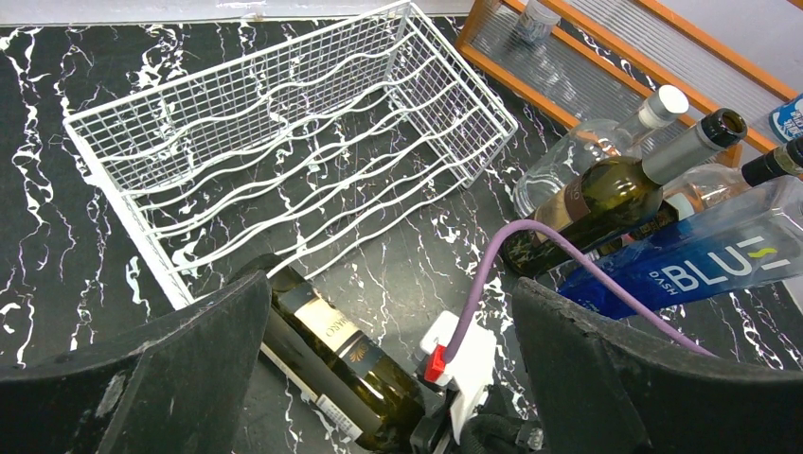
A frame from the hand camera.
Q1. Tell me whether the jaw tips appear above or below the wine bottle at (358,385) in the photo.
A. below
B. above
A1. B

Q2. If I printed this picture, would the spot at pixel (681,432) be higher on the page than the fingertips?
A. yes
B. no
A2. B

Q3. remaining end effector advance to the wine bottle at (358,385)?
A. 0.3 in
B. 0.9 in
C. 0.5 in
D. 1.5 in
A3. D

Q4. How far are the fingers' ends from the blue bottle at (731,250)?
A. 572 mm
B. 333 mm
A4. B

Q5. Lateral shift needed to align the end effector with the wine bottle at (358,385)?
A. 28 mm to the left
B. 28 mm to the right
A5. A

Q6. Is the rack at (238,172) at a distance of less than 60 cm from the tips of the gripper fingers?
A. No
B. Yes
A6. B

